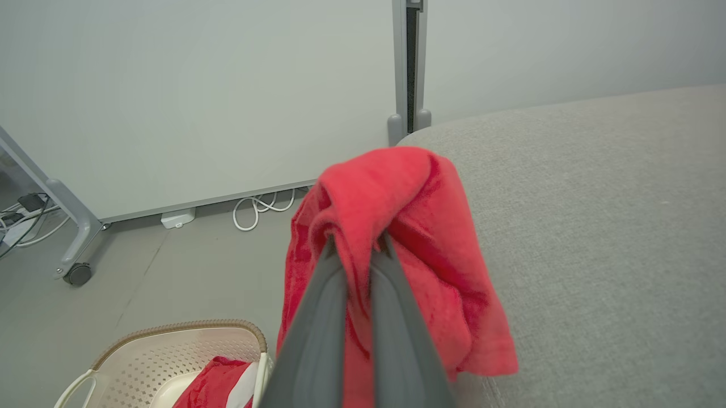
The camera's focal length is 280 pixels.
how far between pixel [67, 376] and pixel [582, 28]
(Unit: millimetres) 1418mm
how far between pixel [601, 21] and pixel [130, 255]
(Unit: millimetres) 1405mm
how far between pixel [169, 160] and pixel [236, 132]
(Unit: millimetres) 205mm
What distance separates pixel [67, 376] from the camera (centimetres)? 55.5cm
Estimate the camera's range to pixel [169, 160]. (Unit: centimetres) 73.5cm
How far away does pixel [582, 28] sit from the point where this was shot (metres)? 0.638m
